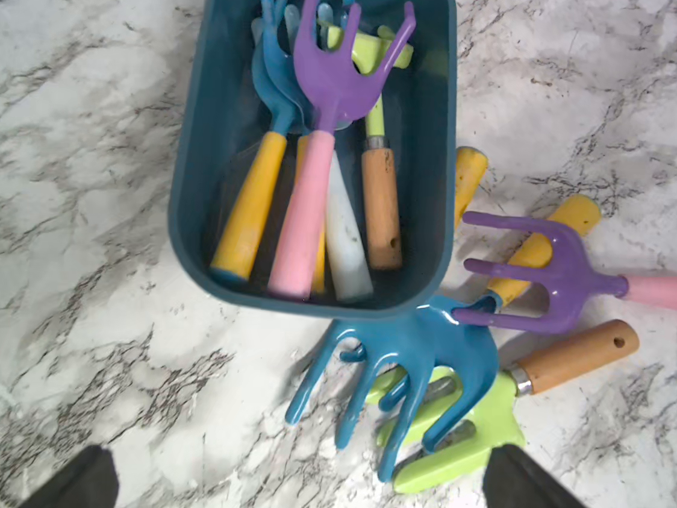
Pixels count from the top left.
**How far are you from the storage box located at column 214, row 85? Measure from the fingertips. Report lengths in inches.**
8.7 in

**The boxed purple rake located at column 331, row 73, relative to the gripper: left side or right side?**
right

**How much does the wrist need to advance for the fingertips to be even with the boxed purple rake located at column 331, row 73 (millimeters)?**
210 mm

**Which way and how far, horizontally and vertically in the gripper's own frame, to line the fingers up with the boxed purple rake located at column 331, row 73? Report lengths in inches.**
right by 1.0 in, up by 2.3 in

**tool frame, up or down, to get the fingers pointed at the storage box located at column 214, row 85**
up

